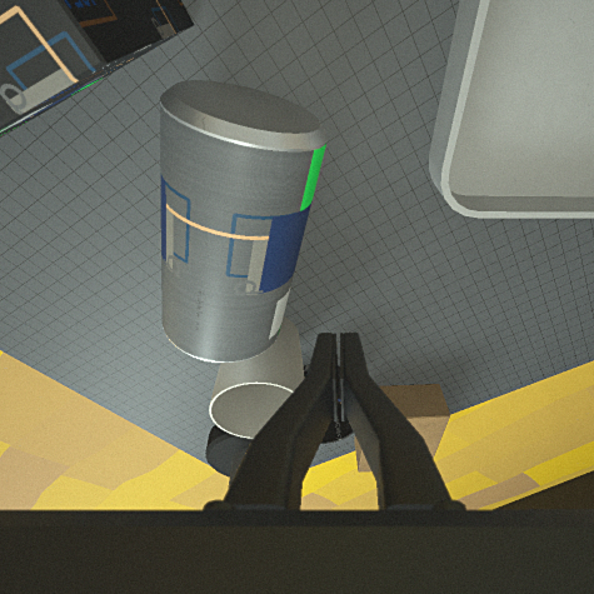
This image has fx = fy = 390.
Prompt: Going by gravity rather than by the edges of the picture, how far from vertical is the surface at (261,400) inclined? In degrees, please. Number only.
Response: 4

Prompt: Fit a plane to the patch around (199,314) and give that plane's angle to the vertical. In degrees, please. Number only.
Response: 73

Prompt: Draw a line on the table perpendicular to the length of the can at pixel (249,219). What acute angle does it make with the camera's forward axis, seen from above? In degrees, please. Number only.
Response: 78

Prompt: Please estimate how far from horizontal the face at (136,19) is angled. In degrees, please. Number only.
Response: 90

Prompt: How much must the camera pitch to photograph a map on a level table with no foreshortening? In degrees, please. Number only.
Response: 39

